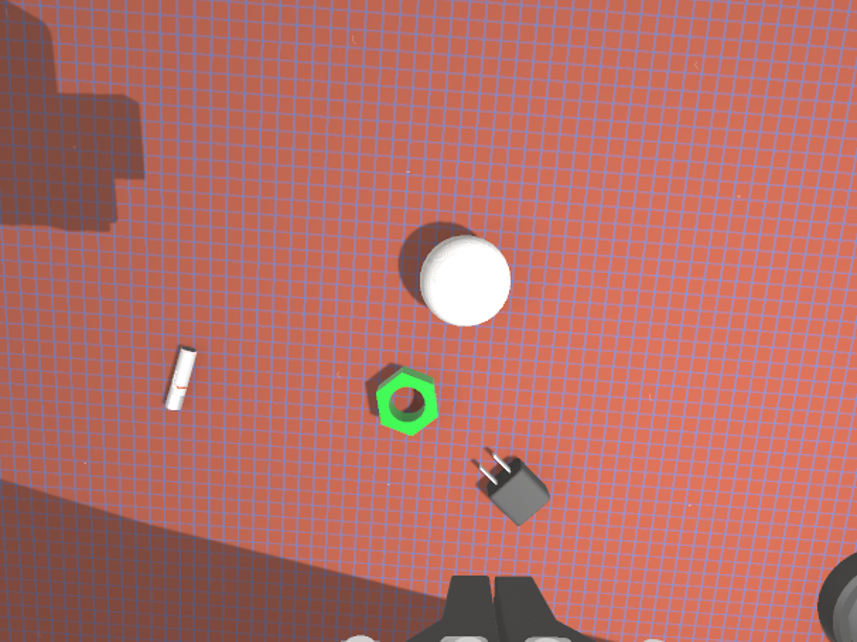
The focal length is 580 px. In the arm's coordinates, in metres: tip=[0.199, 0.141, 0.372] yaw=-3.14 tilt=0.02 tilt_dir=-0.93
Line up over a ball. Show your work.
Ball: pixel (464, 280)
Spot straight below the gripper: (453, 337)
Gap right in the image ≈ 0.005 m
Gap up in the image ≈ 0.043 m
Image right, in the arm's axes = (cos(yaw), sin(yaw)) = (cos(-3.14), sin(-3.14)) = (-1.000, -0.002)
Image up, in the arm's axes = (-sin(yaw), cos(yaw)) = (0.002, -1.000)
Move = gap right × image right + gap up × image up = 0.005 × (-1.000, -0.002) + 0.043 × (0.002, -1.000) = (-0.005, -0.043) m
Goal = tip + move = (0.199, 0.141) + (-0.005, -0.043) = (0.194, 0.098) m
Distance to move = √((-0.005)² + (-0.043)²) = 0.043 m
Already lined up (within 0.02 m)? 0.043 ≥ 0.02, so no
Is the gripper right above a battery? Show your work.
Battery: pixel (181, 378)
Spot straight below the gripper: (453, 337)
Gap right in the image ≈ -0.184 m
Gap up in the image ≈ -0.031 m
Image right, in the arm's axes = (cos(yaw), sin(yaw)) = (cos(-3.14), sin(-3.14)) = (-1.000, -0.002)
Image up, in the arm's axes = (-sin(yaw), cos(yaw)) = (0.002, -1.000)
Move = gap right × image right + gap up × image up = -0.184 × (-1.000, -0.002) + (-0.031) × (0.002, -1.000) = (0.184, 0.031) m
Goal = tip + move = (0.199, 0.141) + (0.184, 0.031) = (0.383, 0.172) m
Distance to move = √(0.184² + 0.031²) = 0.187 m
Lined up (within 0.02 m)? 0.187 ≥ 0.02, so no
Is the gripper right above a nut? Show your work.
Nut: pixel (399, 416)
Spot straight below the gripper: (453, 337)
Gap right in the image ≈ -0.035 m
Gap up in the image ≈ -0.054 m
Image right, in the arm's axes = (cos(yaw), sin(yaw)) = (cos(-3.14), sin(-3.14)) = (-1.000, -0.002)
Image up, in the arm's axes = (-sin(yaw), cos(yaw)) = (0.002, -1.000)
Move = gap right × image right + gap up × image up = -0.035 × (-1.000, -0.002) + (-0.054) × (0.002, -1.000) = (0.035, 0.054) m
Goal = tip + move = (0.199, 0.141) + (0.035, 0.054) = (0.234, 0.195) m
Distance to move = √(0.035² + 0.054²) = 0.064 m
Lined up (within 0.02 m)? 0.064 ≥ 0.02, so no
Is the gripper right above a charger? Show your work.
Charger: pixel (516, 491)
Spot straight below the gripper: (453, 337)
Gap right in the image ≈ 0.046 m
Gap up in the image ≈ -0.100 m
Image right, in the arm's axes = (cos(yaw), sin(yaw)) = (cos(-3.14), sin(-3.14)) = (-1.000, -0.002)
Image up, in the arm's axes = (-sin(yaw), cos(yaw)) = (0.002, -1.000)
Move = gap right × image right + gap up × image up = 0.046 × (-1.000, -0.002) + (-0.100) × (0.002, -1.000) = (-0.046, 0.100) m
Goal = tip + move = (0.199, 0.141) + (-0.046, 0.100) = (0.153, 0.241) m
Distance to move = √((-0.046)² + 0.100²) = 0.110 m
Lined up (within 0.02 m)? 0.110 ≥ 0.02, so no
